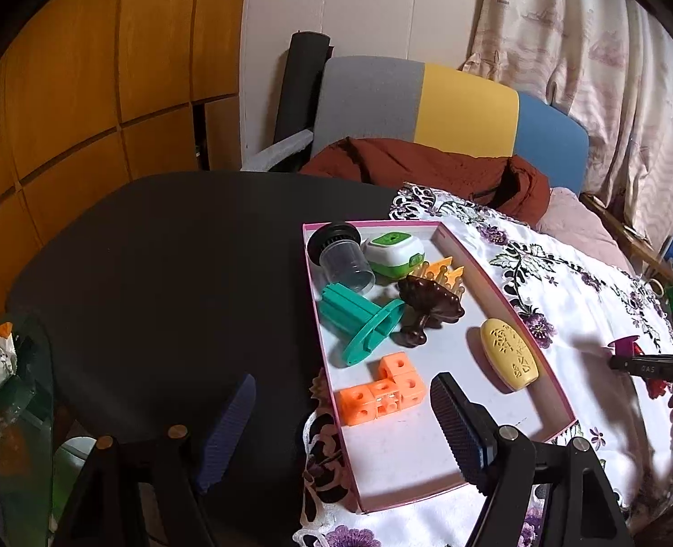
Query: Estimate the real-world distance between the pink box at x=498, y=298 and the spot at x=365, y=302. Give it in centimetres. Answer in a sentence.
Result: The 3D distance between the pink box at x=498, y=298 and the spot at x=365, y=302 comes to 14.7cm.
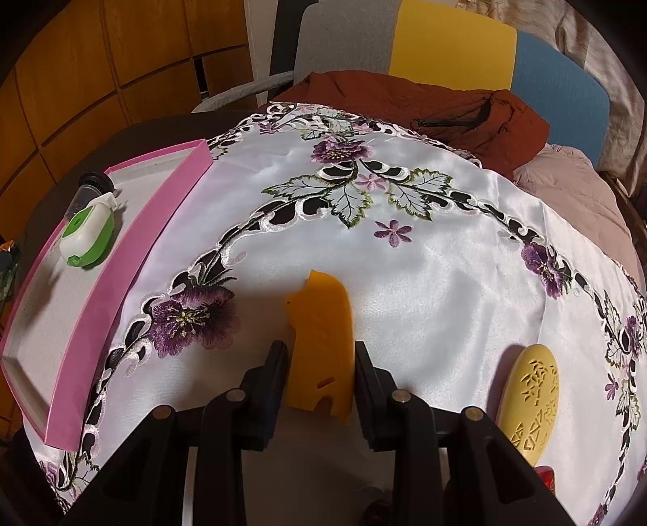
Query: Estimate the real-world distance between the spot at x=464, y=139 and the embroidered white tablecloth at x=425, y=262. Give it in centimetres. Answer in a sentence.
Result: The 3D distance between the spot at x=464, y=139 and the embroidered white tablecloth at x=425, y=262 comes to 38.4cm.
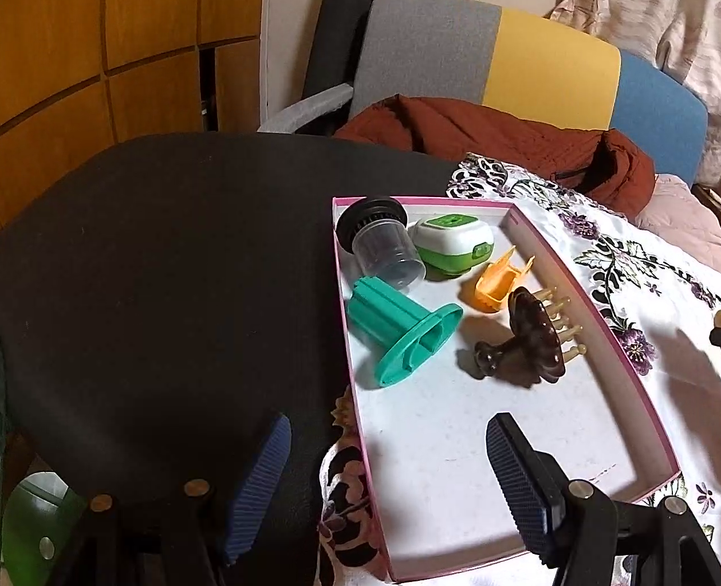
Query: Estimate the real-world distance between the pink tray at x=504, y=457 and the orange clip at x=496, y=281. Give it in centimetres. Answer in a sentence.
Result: The 3D distance between the pink tray at x=504, y=457 and the orange clip at x=496, y=281 comes to 18.5cm.
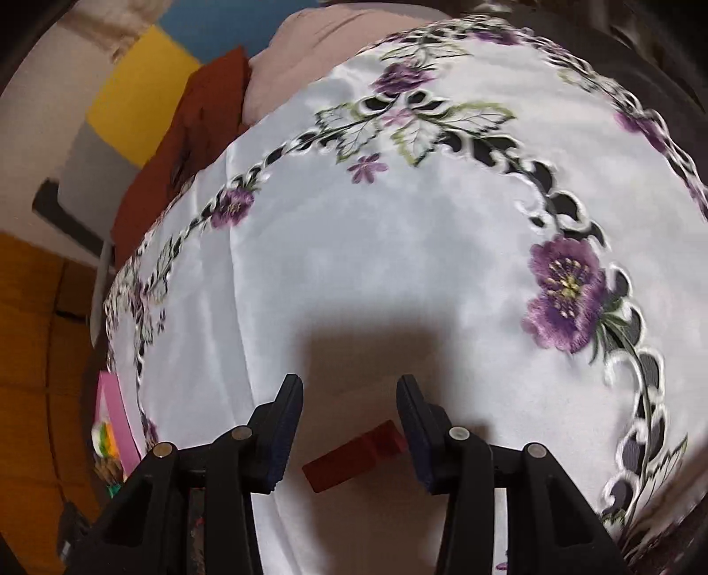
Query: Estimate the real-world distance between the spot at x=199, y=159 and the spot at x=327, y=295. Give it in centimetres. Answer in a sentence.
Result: The 3D distance between the spot at x=199, y=159 and the spot at x=327, y=295 comes to 48.5cm.
